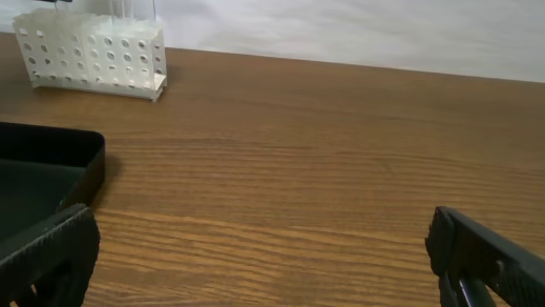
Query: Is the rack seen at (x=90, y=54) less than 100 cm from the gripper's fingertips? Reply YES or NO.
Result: YES
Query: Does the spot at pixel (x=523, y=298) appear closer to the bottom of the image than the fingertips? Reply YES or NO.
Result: YES
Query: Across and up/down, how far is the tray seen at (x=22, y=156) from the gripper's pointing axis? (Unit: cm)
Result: Left: 24.5 cm, down: 12.0 cm
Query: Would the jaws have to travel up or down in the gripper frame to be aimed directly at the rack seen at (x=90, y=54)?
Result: Down
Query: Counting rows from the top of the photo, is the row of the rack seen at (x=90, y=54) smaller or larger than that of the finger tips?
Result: Smaller
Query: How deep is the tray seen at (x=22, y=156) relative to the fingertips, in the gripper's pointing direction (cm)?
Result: 20.7 cm
